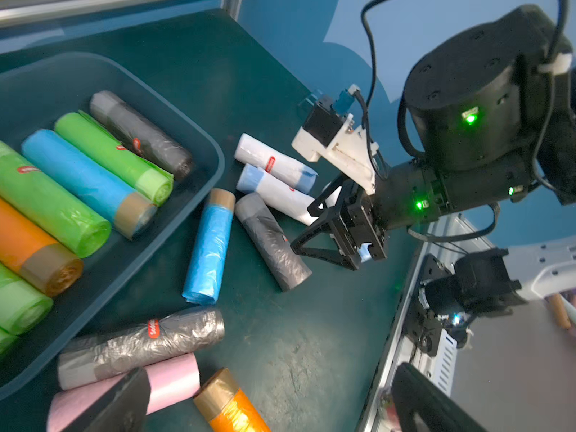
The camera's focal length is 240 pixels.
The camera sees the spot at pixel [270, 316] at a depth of 336 millimeters.
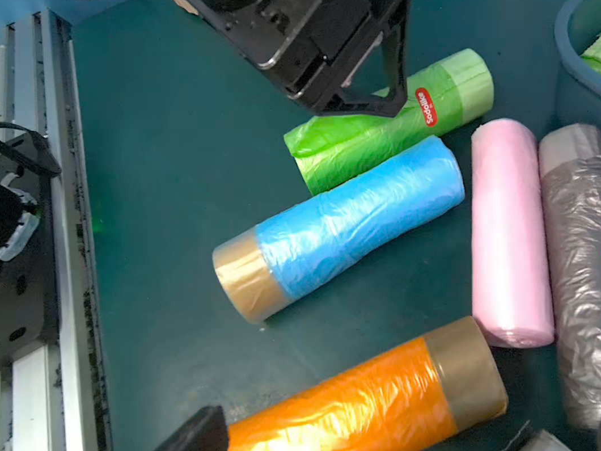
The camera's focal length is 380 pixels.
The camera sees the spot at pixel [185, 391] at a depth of 258 millimeters.
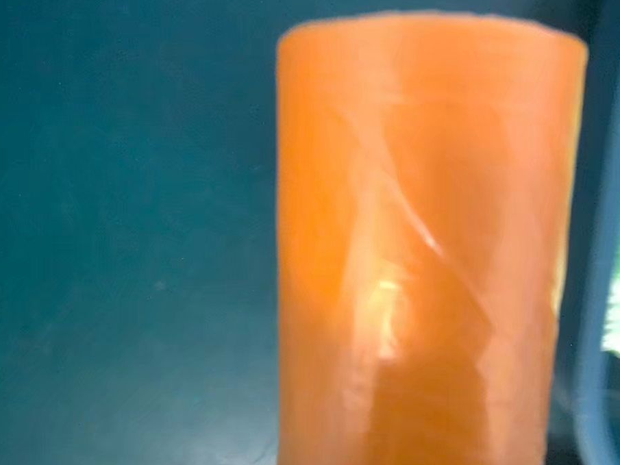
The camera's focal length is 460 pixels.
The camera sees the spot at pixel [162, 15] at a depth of 208 millimeters.
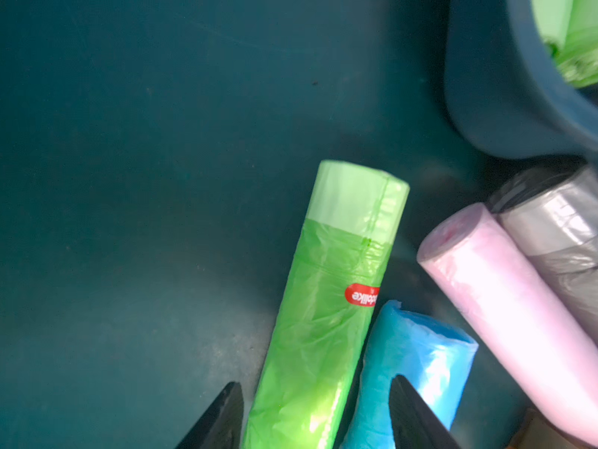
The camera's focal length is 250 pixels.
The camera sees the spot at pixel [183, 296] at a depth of 157 millimeters.
